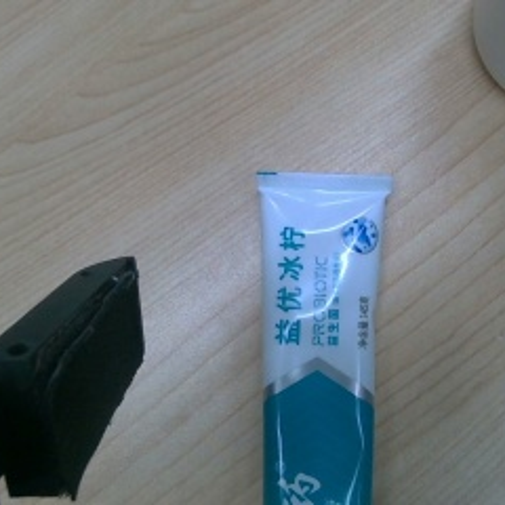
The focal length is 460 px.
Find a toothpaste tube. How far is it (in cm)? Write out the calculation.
Position in the image: (320, 209)
Endpoints: (264, 338), (373, 338)
Size in pixels = 373 − 264 = 109 px
Actual size ≈ 3.5 cm
Distance from the camera = focal length × actual size / size in pixels = 460 × 3.5 / 109 = 14.8 cm
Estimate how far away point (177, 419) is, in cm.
16.2
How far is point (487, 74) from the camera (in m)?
0.167
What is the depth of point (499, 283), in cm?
15.8
